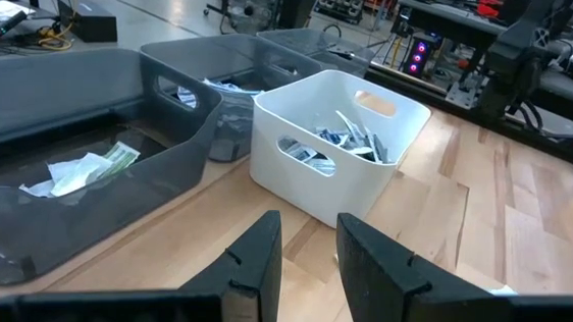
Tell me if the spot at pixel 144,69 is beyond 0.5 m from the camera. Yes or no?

No

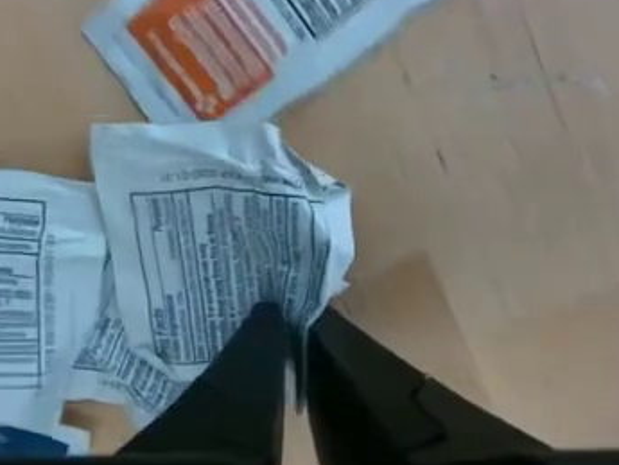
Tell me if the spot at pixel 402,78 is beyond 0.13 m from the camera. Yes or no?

No

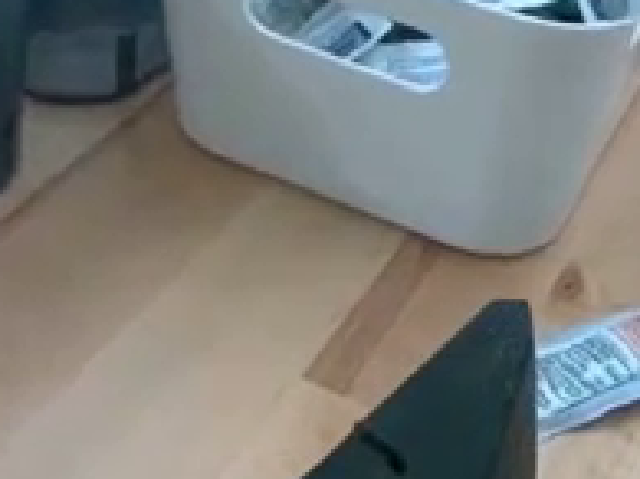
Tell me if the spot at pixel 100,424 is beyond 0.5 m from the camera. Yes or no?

No

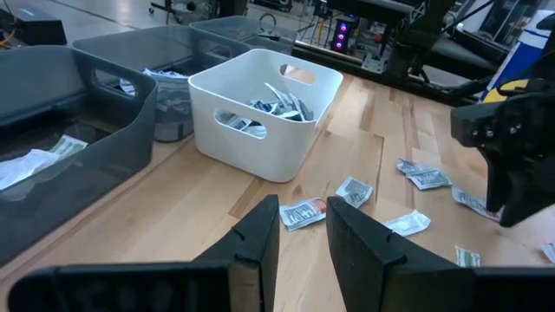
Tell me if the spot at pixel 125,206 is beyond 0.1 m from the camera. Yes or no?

Yes

